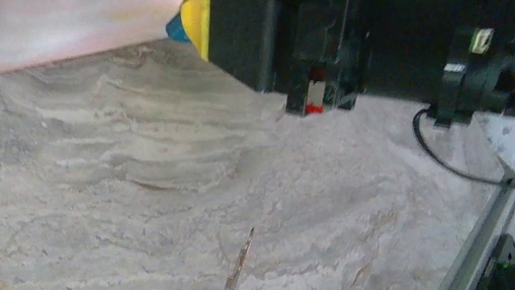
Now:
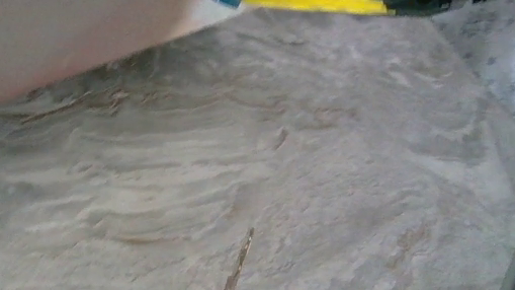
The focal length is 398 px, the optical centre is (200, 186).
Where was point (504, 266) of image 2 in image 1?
[453, 254]
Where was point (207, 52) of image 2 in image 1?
hidden
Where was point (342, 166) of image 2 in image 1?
[331, 146]
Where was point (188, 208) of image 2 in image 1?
[197, 163]
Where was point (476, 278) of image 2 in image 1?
[429, 261]
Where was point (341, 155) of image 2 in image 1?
[331, 136]
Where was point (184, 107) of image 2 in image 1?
[200, 70]
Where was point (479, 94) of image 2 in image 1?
hidden
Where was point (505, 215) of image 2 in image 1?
[461, 210]
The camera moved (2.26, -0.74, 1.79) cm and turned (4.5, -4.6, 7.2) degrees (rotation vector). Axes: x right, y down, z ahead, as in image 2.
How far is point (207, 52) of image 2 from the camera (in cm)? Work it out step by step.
In image 1: hidden, so can't triangulate
Depth by eye ≈ 28.4 cm
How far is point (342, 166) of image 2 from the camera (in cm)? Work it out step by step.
In image 1: (331, 146)
Lens distortion: small
With the camera's turn undone = (331, 146) rotated by (-4.5, 4.6, -7.2) degrees = (362, 158)
Shift in x = 362 - 342 = 20 px
Pixels from centre = 362 - 200 = 162 px
Depth = (focal length * move right - pixels from centre * move ahead) / shift = (398 * 2.26 - 162 * 1.79) / 20 = (899.48 - 289.98) / 20 = 609.5 / 20 = 30.5 cm
